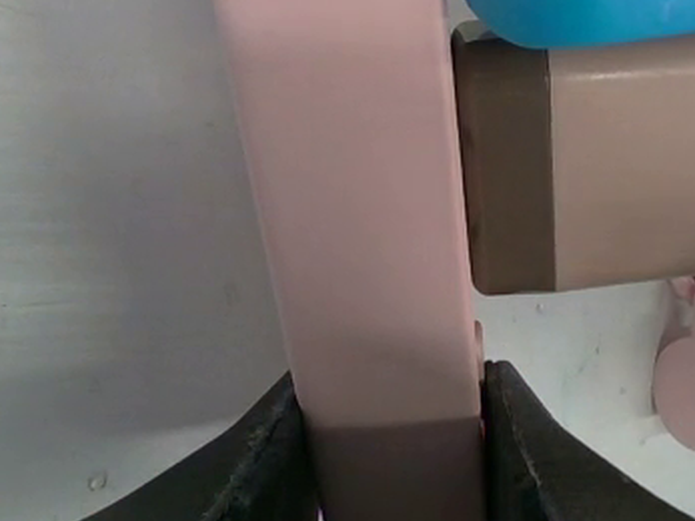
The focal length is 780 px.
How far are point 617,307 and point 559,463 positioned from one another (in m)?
0.155

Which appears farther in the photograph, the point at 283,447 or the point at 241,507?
the point at 283,447

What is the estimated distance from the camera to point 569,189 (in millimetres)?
105

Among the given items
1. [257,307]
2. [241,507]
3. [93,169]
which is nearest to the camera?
[241,507]

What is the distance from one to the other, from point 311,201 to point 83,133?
0.074m

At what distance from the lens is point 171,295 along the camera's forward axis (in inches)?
6.68

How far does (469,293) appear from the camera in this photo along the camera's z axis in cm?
10.6

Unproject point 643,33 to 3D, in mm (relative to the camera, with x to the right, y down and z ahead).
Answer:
(32, -25, 81)

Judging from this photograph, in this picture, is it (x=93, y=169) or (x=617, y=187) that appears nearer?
(x=617, y=187)

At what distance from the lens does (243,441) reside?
105mm

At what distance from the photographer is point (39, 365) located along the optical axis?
0.526ft

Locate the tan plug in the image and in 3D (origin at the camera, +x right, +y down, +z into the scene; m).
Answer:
(609, 165), at (0.036, -0.013, 0.103)

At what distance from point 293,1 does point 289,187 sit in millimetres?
23

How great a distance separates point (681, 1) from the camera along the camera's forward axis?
3.12 inches

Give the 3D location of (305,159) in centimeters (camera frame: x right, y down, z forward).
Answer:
(-0.5, -1.3, 9.8)

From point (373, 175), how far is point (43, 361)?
93 millimetres

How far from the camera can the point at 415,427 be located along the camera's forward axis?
0.373 ft

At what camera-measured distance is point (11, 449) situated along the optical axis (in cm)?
16.1

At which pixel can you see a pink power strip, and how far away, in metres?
(339,115), 0.096 metres
